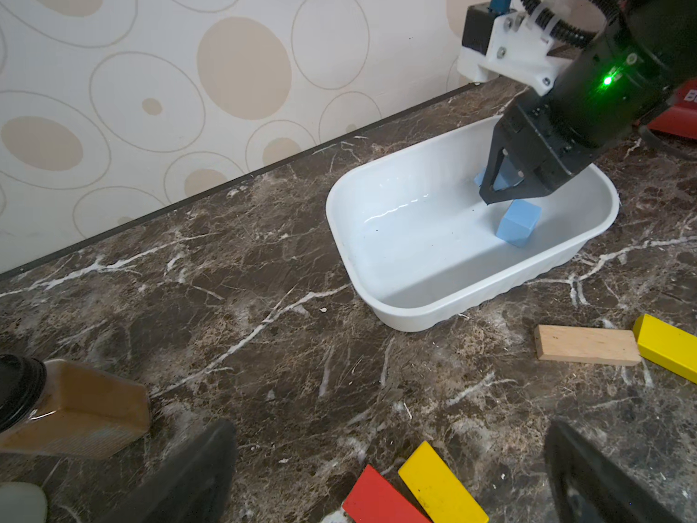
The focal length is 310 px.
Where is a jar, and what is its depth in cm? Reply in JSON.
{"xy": [54, 407], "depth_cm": 19.4}
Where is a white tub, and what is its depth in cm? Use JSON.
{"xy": [426, 258], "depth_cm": 32.3}
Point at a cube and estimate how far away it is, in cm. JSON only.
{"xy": [518, 222], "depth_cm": 30.1}
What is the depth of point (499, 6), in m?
0.226
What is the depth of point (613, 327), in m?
0.273
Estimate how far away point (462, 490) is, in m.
0.211
